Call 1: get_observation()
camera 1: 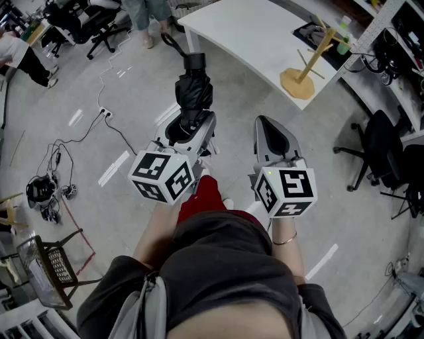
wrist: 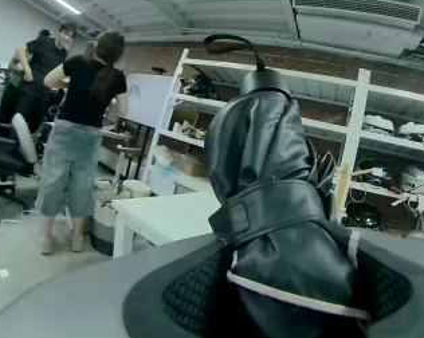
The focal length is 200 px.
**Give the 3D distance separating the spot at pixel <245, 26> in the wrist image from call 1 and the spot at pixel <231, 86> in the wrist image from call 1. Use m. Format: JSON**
{"result_m": 1.05}

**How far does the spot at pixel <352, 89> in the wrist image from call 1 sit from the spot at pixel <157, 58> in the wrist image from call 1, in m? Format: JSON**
{"result_m": 3.20}

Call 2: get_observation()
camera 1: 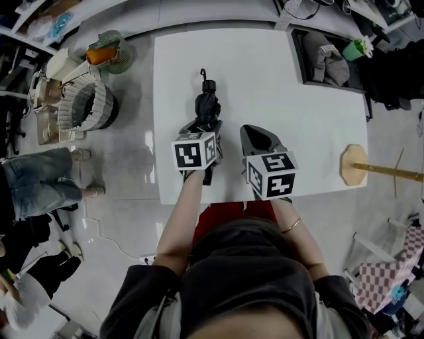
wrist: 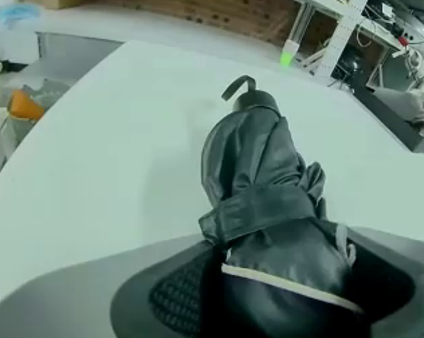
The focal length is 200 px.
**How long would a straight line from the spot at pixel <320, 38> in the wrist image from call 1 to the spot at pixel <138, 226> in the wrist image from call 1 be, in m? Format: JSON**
{"result_m": 2.39}

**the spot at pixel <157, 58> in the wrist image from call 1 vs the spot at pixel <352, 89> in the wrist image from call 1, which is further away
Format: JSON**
{"result": "spot at pixel <157, 58> in the wrist image from call 1"}

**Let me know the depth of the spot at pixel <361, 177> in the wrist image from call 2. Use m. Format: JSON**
{"result_m": 0.18}

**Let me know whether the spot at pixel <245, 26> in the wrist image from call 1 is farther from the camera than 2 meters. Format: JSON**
{"result": true}

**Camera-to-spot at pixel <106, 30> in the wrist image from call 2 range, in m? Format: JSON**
{"result_m": 0.82}

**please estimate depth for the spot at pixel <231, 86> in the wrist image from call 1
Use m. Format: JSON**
{"result_m": 2.54}

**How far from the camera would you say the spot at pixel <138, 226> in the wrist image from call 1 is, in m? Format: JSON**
{"result_m": 0.72}

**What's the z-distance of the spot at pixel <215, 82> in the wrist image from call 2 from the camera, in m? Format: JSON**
{"result_m": 0.27}

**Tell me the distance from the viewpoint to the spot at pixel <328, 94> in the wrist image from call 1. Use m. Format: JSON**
{"result_m": 1.73}

